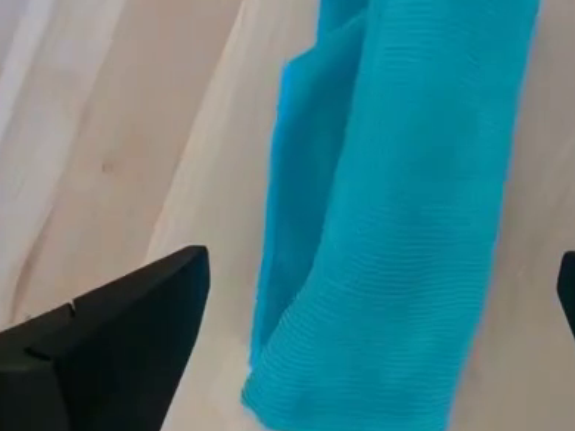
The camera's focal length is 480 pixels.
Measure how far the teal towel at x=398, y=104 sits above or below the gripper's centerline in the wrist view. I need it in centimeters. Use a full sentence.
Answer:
The up/down offset of the teal towel from the tool axis, in the gripper frame, is 3.3 centimeters up.
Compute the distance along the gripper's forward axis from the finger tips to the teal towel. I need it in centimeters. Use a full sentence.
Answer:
Along the gripper's pointing direction, the teal towel lies ahead of the fingertips by 3.6 centimeters.
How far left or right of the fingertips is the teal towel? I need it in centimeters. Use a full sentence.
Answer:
Measured sideways from the fingers, the position of the teal towel is 0.6 centimeters to the right.
